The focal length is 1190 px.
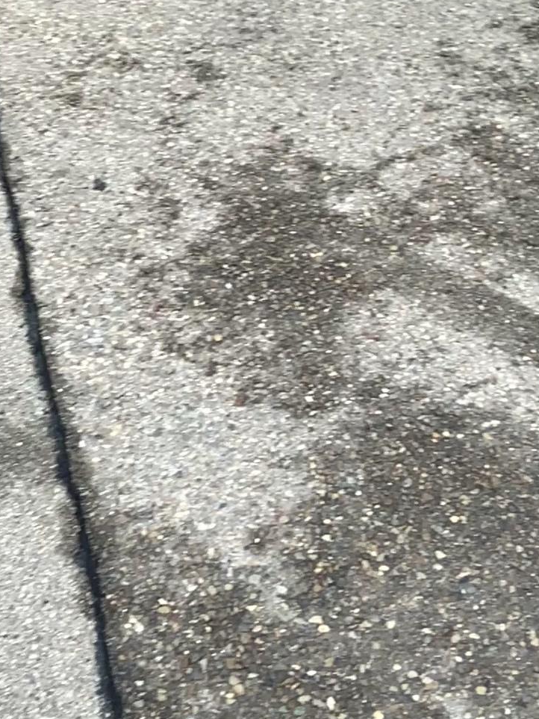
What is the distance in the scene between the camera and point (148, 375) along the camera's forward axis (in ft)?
6.90

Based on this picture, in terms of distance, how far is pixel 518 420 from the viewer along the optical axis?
6.44ft

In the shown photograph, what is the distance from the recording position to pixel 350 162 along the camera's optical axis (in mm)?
2570

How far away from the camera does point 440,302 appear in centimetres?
220

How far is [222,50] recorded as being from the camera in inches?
118

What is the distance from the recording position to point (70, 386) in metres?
2.10

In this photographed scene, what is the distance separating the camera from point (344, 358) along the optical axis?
211 cm

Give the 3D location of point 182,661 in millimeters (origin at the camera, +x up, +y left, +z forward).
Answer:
(-414, 120, 1675)

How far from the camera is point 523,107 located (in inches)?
107

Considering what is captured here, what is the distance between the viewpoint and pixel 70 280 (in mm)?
2317

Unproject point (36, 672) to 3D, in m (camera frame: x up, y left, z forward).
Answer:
(-0.43, 0.32, 1.68)

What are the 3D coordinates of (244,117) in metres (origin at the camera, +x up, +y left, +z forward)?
(0.56, 0.06, 2.74)
